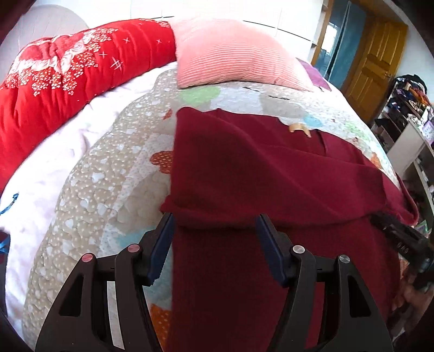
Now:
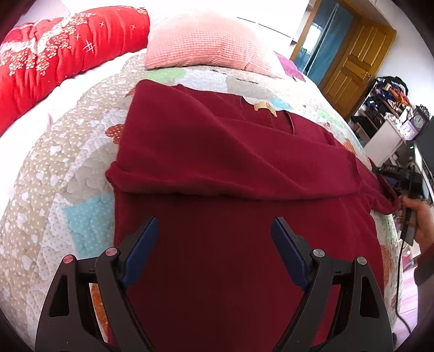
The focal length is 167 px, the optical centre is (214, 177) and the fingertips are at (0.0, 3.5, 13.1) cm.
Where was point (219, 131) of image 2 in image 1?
[261, 161]
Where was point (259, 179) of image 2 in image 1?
[300, 208]
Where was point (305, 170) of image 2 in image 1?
[337, 194]
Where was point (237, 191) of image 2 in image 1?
[282, 221]
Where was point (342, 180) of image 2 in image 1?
[369, 199]
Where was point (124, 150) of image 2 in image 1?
[177, 185]
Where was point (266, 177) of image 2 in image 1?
[306, 206]
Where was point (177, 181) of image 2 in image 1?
[231, 216]
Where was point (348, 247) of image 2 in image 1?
[371, 265]
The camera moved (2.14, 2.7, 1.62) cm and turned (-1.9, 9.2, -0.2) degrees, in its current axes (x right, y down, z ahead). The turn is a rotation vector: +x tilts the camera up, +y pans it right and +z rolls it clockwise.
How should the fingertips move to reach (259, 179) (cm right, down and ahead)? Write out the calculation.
Match in image 1: (300, 208)
Lens distortion: too large to triangulate
Depth by eye ≈ 16.1 cm
Right of the camera = (x - centre x) · depth / focal length = (259 - 214) · 16.1 / 167 = 4.3 cm
Down from the camera = (y - centre y) · depth / focal length = (179 - 177) · 16.1 / 167 = 0.2 cm
From the fingertips = (right, down, depth) - fingertips = (4.3, 0.2, 16.1) - (0.0, 3.5, 13.1) = (4.3, -3.3, 3.0) cm
Is that point where the fingertips would close? no
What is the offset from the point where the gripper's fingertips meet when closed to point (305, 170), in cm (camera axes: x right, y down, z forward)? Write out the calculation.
Match in image 1: (337, 194)
Lens distortion: too large to triangulate
Depth by eye ≈ 19.7 cm
Right of the camera ≈ 11.9 cm
Down from the camera ≈ -0.9 cm
From the fingertips = (right, down, depth) - fingertips = (11.9, -0.9, 19.7) - (0.0, 3.5, 13.1) = (11.9, -4.4, 6.6) cm
Is that point where the fingertips would close? no
